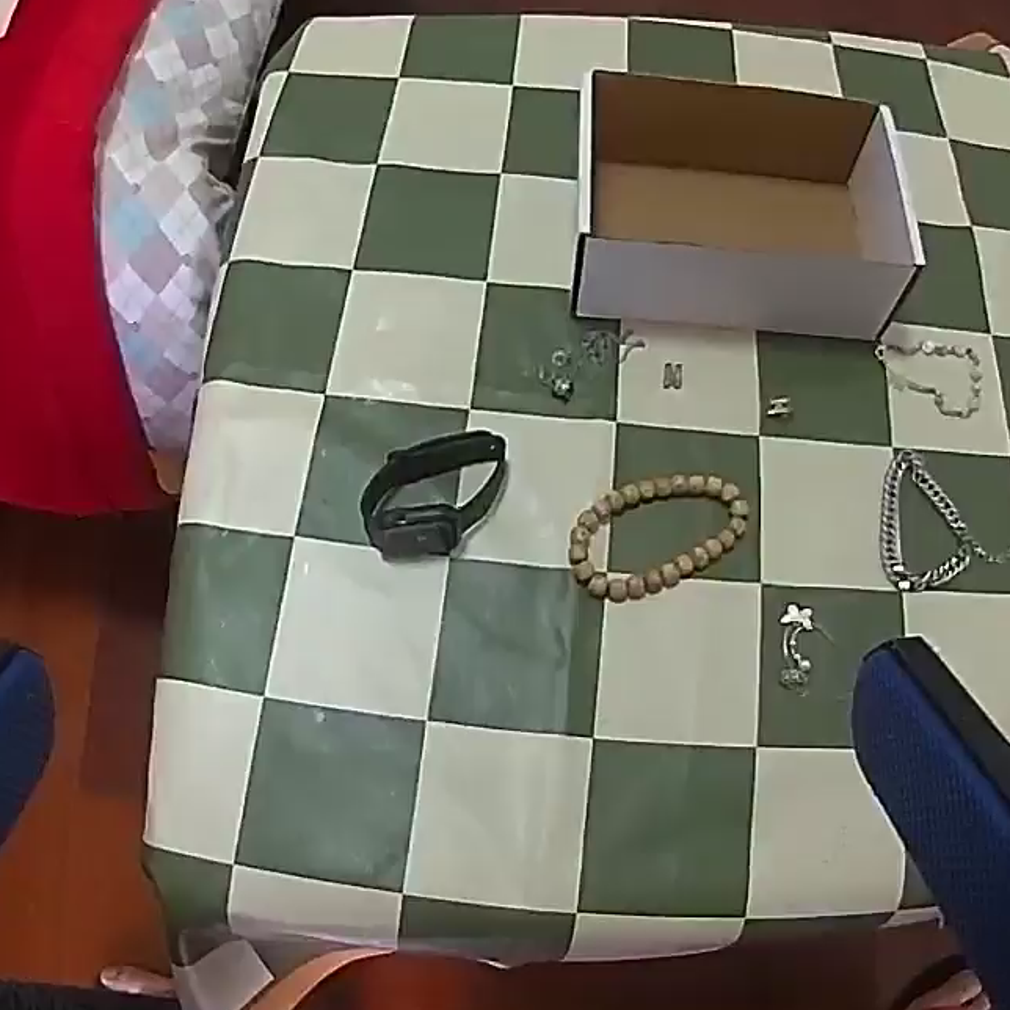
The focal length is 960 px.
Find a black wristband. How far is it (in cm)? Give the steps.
Pixel: (435, 494)
Opposite edges: (361, 516), (506, 479)
Size in pixels = √((506 − 361)² + (516 − 479)²) = 150 px
Actual size ≈ 7.3 cm
Distance from the camera = focal length × actual size / size in pixels = 960 × 7.3 / 150 = 46.7 cm
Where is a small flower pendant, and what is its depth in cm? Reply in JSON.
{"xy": [795, 643], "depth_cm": 42.2}
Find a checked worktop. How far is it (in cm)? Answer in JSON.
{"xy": [290, 805], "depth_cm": 39.2}
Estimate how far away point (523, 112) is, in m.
0.599
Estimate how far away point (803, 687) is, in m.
0.411
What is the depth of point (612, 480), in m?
0.469
